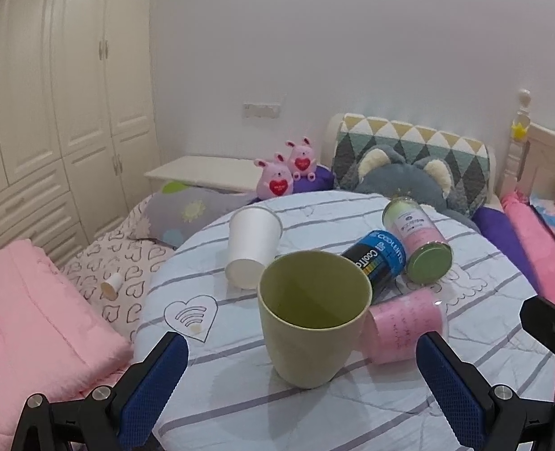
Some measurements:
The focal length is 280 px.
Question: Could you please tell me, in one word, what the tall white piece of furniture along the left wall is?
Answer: Wardrobe

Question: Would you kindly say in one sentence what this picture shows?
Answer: A robot gripper is facing a group of cups and cylindrical containers on a pale striped surface in a bedroom.

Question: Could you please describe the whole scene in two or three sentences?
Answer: Several cups and cylindrical containers in green, white, pink and blue sit on a light striped surface, with black gripper fingers visible at the lower edge. Behind them are plush toys and a patterned headboard against a plain wall. White cabinets stand on the left, and pink bedding can be seen at both sides.

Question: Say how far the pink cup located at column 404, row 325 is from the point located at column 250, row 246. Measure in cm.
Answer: roughly 18.1 cm

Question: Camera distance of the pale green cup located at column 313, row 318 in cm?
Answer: roughly 23.3 cm

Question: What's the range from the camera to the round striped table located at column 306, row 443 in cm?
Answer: roughly 15.9 cm

